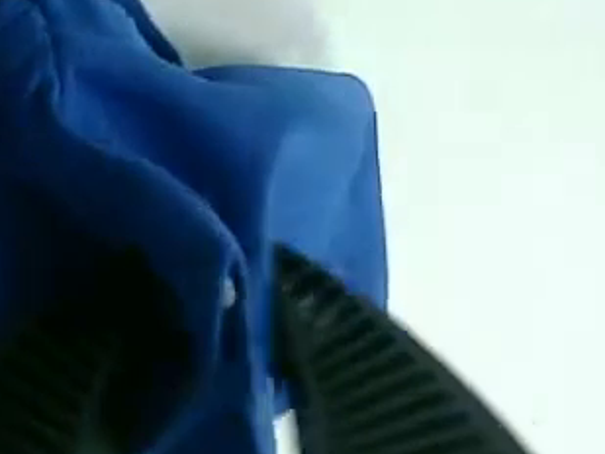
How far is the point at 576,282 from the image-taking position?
0.777 ft

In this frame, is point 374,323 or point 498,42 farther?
point 498,42

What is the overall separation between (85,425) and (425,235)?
0.129 m

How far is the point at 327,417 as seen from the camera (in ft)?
0.323

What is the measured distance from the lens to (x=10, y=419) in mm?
96

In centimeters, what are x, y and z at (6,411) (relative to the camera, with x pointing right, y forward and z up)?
(-3.2, 9.7, -2.0)

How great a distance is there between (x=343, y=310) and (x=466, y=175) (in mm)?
107

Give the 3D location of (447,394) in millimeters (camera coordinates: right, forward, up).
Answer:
(16, 103, -19)

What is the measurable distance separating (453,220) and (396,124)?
0.028 m

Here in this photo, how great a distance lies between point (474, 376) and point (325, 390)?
0.415 ft

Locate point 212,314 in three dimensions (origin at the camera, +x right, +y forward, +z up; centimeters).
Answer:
(-1.3, 12.4, -1.2)

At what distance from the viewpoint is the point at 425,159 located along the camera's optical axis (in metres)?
0.211

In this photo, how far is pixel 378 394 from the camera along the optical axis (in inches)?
4.03

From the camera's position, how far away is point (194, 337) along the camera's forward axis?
125mm

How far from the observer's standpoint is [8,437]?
93 mm

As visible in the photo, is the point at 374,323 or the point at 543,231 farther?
the point at 543,231

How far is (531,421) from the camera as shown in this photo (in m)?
0.232

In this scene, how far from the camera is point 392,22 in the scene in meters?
0.204

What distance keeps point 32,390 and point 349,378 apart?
1.43 inches

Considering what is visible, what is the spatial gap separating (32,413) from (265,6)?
0.379ft
